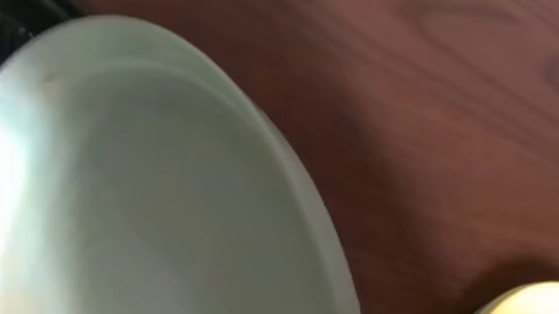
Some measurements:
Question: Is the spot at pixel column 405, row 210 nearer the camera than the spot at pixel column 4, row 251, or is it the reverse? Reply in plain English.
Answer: The nearer one is the spot at pixel column 4, row 251.

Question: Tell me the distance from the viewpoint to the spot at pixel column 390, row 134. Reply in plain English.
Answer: 0.324 m from the camera.

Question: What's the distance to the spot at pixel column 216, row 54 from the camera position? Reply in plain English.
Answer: Roughly 0.287 m.

